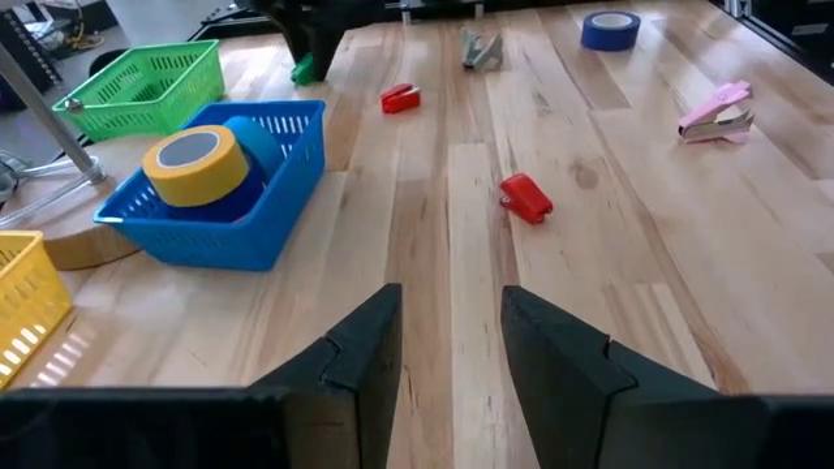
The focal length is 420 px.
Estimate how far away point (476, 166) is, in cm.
37.4
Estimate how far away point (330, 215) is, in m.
0.346
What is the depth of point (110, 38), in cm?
301.1
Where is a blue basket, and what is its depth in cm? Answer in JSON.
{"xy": [241, 245], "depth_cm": 27.7}
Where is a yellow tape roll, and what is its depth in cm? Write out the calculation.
Pixel: (196, 164)
Opposite edges: (154, 188), (238, 146)
Apparent span = sqrt((238 - 154)**2 + (188 - 146)**2) = 94 px
True span ~ 5.9 cm
Distance from the camera = focal length * true span / apparent span = 420 * 5.9 / 94 = 26.4 cm
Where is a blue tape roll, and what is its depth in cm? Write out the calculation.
Pixel: (613, 26)
Opposite edges: (583, 31), (637, 31)
Apparent span = 637 - 583 = 54 px
True span ~ 6.2 cm
Distance from the camera = focal length * true span / apparent span = 420 * 6.2 / 54 = 48.2 cm
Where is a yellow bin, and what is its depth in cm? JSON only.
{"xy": [35, 300], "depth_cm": 26.4}
